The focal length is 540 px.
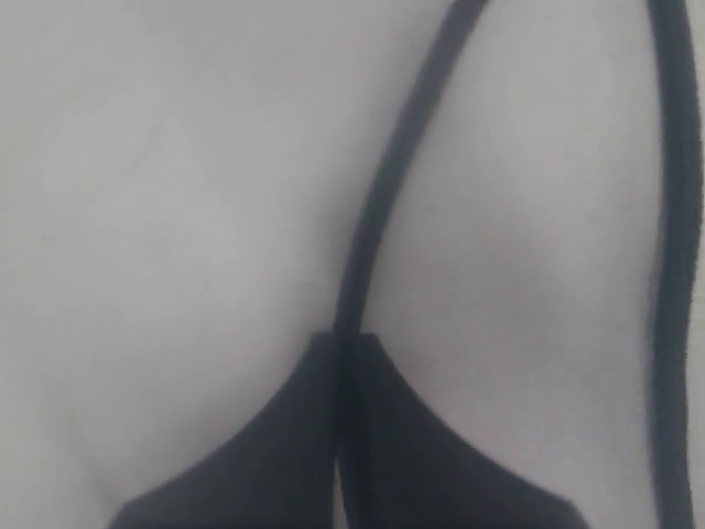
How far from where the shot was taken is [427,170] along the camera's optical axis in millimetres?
121

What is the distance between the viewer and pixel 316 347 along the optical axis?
108 mm

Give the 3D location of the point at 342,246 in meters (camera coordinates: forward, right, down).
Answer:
(0.123, -0.002, 0.001)

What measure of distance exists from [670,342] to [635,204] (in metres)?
0.031

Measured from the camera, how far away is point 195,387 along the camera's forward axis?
0.127 meters

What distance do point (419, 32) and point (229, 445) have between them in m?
0.092

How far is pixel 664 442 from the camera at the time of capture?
0.122m

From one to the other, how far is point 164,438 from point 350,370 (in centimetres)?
5.4

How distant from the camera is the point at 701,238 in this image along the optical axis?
118 millimetres

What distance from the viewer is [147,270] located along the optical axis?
0.126 meters

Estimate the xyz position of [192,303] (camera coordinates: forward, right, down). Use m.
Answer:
(0.126, -0.037, 0.015)

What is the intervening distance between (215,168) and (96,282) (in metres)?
0.039

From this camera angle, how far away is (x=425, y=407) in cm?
8.6

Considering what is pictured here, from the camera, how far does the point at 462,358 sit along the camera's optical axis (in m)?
0.123

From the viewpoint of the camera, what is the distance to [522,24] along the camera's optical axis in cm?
11.8

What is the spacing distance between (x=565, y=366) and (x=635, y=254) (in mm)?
29

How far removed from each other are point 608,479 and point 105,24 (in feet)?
0.502

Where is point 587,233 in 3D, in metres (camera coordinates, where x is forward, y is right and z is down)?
(0.120, 0.052, -0.002)
